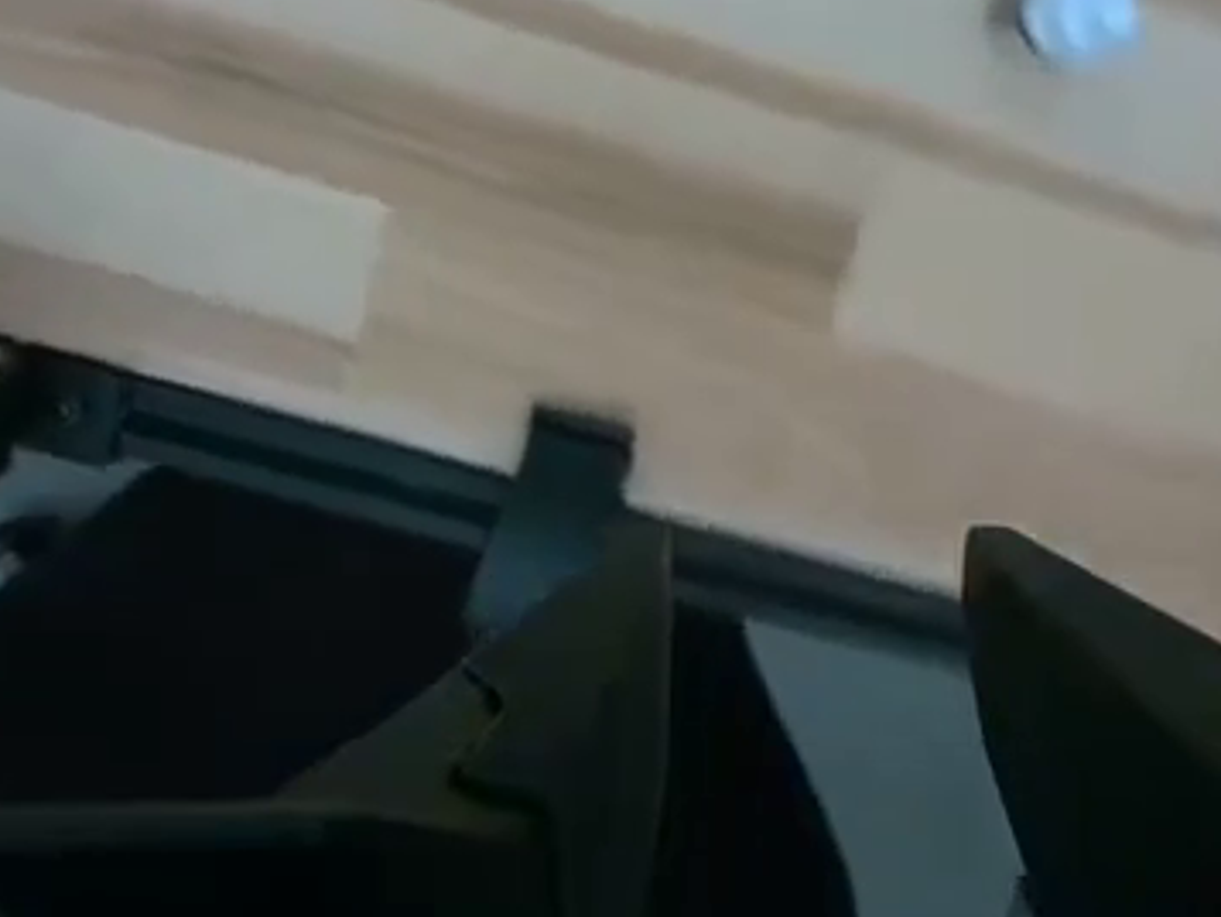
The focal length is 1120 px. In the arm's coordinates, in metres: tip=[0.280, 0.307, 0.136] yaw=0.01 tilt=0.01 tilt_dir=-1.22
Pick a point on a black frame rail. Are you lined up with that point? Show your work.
Black frame rail: pixel (795, 579)
Going straight down, the gripper lands at: (757, 215)
Error right in the image ≈ 0.011 m
Error up in the image ≈ -0.089 m
Image right, in the arm's axes = (cos(yaw), sin(yaw)) = (cos(0.01), sin(0.01)) = (1.000, 0.010)
Image up, in the arm's axes = (-sin(yaw), cos(yaw)) = (-0.010, 1.000)
Move = error right × image right + error up × image up = 0.011 × (1.000, 0.010) + (-0.089) × (-0.010, 1.000) = (0.012, -0.089) m
Goal = tip + move = (0.280, 0.307) + (0.012, -0.089) = (0.292, 0.218) m
Distance to move = √(0.012² + (-0.089)²) = 0.090 m
Lined up (within 0.02 m)? 0.090 ≥ 0.02, so no
